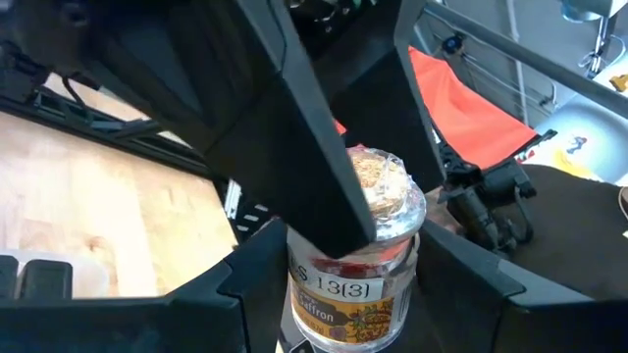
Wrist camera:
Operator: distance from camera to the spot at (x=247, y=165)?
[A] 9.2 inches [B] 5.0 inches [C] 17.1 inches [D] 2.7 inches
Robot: D
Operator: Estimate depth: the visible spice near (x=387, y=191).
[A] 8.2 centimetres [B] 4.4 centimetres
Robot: A
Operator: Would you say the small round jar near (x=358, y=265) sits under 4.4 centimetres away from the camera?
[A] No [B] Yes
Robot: A
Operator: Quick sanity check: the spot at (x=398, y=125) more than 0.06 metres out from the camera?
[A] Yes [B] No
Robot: A
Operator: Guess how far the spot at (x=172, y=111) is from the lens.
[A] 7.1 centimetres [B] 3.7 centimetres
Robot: A
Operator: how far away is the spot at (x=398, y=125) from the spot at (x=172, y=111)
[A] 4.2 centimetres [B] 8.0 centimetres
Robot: B
